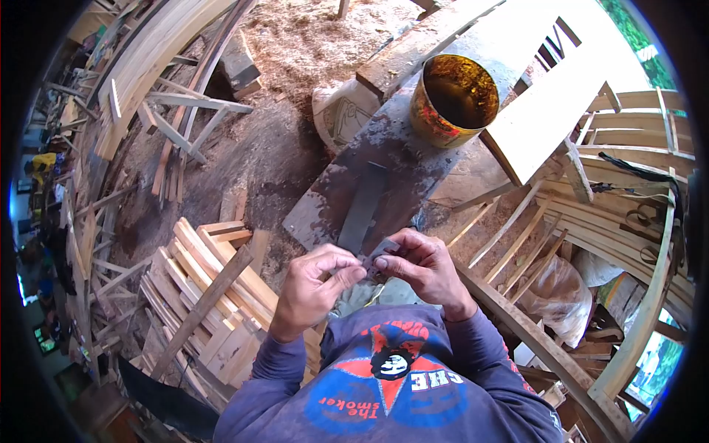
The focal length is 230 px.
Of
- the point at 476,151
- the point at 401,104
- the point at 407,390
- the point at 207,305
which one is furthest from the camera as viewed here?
the point at 476,151

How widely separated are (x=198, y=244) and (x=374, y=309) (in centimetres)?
86.4

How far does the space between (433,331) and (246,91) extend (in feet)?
5.352

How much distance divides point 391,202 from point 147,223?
2.054 metres

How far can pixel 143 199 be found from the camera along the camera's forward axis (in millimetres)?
1313

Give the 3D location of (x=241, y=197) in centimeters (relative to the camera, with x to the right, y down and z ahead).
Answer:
(-74.7, -18.6, 132.9)

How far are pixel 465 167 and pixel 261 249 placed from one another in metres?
1.412

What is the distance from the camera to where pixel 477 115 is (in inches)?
16.32

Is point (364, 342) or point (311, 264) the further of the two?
point (364, 342)

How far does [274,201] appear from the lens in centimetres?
135.3

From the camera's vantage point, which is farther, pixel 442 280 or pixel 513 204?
pixel 513 204

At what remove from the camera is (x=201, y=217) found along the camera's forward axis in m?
1.406

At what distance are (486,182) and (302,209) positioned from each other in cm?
131.6

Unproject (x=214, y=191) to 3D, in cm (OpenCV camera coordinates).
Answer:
(-100.1, -24.6, 135.8)

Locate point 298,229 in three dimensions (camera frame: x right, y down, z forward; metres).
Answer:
(-0.136, 0.008, 0.513)

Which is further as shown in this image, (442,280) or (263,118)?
(263,118)

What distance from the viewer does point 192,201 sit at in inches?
53.22

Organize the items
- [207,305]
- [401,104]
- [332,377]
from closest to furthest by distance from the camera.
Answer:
[332,377] < [401,104] < [207,305]

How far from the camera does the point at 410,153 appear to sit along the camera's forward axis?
486 millimetres

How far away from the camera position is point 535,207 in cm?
132.8

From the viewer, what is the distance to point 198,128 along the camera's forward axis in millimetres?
1314

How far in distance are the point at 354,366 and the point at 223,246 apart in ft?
3.094

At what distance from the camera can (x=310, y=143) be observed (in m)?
1.287
